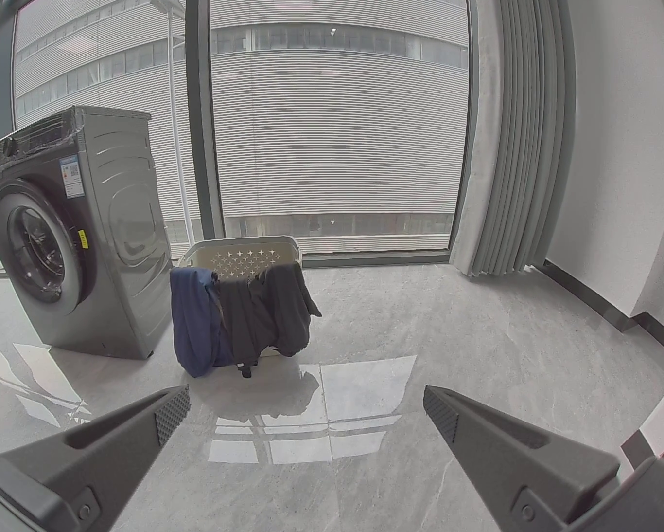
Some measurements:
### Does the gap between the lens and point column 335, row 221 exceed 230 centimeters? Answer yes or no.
No.

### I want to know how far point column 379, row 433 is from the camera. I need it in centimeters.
Depth: 60.0 centimeters.

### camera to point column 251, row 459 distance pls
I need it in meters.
That's 0.508 meters.

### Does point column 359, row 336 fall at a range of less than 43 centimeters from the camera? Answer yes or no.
No.

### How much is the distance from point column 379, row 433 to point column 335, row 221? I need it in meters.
Roughly 1.100 meters in a straight line.

